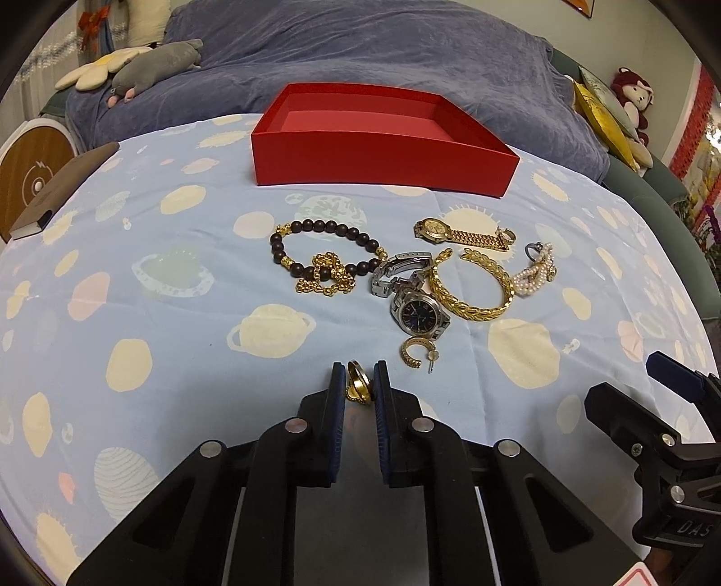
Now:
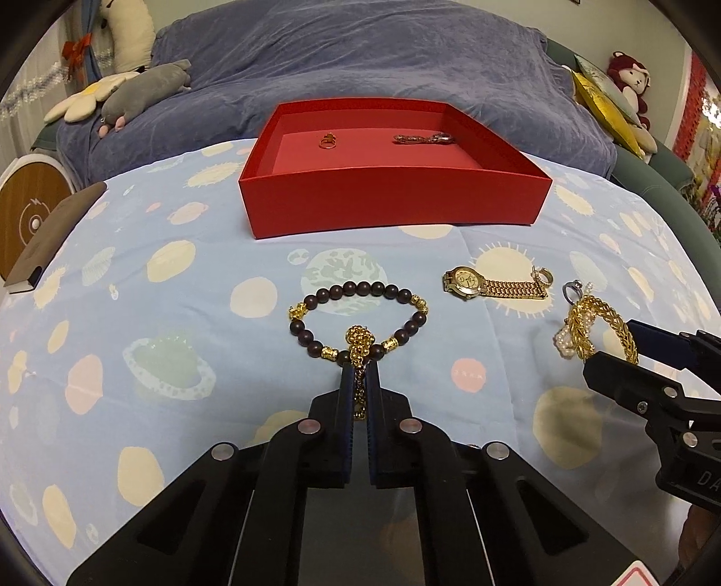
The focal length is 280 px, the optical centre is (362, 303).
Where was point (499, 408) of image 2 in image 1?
[456, 322]
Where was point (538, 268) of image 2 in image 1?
[502, 229]
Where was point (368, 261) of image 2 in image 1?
[352, 206]
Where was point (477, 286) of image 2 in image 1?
[444, 233]
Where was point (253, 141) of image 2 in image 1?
[262, 113]
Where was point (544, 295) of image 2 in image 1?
[505, 248]
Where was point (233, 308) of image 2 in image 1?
[236, 231]
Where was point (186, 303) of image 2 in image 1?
[195, 228]
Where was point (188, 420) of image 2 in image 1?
[184, 312]
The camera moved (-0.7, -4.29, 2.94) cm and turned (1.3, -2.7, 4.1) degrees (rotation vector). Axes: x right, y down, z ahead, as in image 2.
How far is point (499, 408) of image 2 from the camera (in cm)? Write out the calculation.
Match in image 1: (456, 322)
Lens distortion: too large to triangulate
Estimated depth ≈ 12.2 cm
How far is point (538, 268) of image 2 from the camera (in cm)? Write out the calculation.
Match in image 1: (502, 229)
Lens distortion: too large to triangulate
Estimated depth ≈ 18.4 cm
